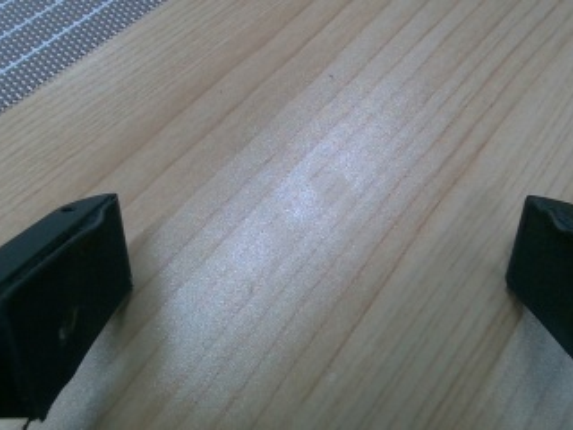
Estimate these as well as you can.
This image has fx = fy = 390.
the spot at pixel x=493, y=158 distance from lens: 0.110 meters
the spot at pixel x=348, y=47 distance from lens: 0.126 meters
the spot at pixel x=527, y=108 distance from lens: 0.116 meters
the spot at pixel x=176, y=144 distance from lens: 0.112 meters
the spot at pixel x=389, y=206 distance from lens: 0.104 meters
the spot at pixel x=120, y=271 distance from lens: 0.083 meters
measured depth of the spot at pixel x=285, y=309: 0.094 meters
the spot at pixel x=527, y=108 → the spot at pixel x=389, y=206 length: 0.056 meters
